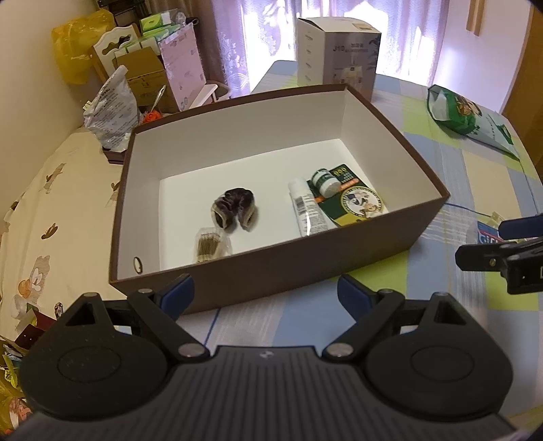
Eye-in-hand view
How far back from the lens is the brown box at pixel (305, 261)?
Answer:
9.1 inches
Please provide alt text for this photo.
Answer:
An open box with a white interior holds a dark scrunchie and several other small items, with a black gripper in the foreground.
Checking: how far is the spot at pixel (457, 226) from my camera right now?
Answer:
12.5 inches
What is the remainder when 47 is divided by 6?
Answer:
The remainder is 5.
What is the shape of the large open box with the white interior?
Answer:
The large open box is rectangular.
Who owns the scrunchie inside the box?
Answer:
The photo does not show who owns the scrunchie, so I cannot tell.
